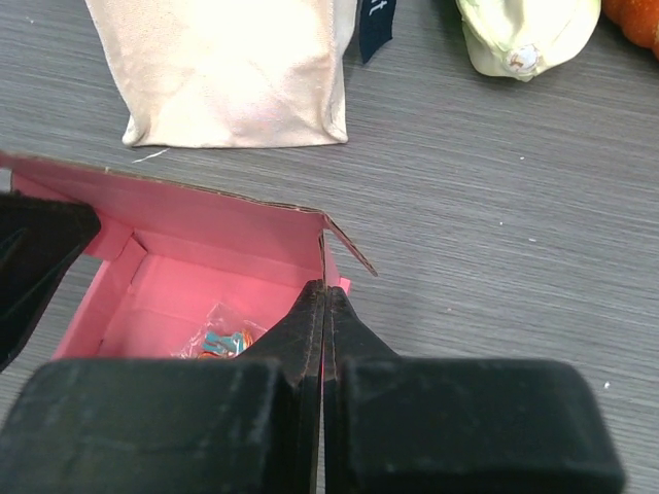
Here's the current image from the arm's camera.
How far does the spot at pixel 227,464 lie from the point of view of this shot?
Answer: Close to 3 cm.
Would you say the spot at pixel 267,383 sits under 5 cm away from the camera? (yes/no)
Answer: Yes.
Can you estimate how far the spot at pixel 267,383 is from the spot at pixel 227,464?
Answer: ~1 cm
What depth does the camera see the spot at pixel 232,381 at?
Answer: It's about 3 cm away.
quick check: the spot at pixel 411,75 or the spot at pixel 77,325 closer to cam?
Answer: Going with the spot at pixel 77,325.
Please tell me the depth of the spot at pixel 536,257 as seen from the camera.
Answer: Maybe 25 cm.
